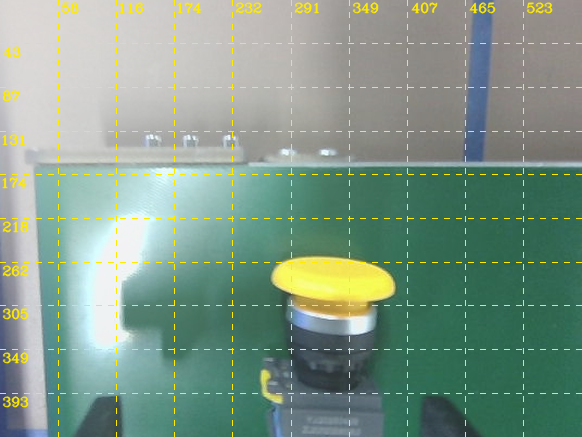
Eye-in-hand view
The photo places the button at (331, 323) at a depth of 17.2 cm.
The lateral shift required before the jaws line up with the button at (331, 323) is 2.0 cm to the right.
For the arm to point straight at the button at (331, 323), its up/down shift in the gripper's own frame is 2.3 cm up.
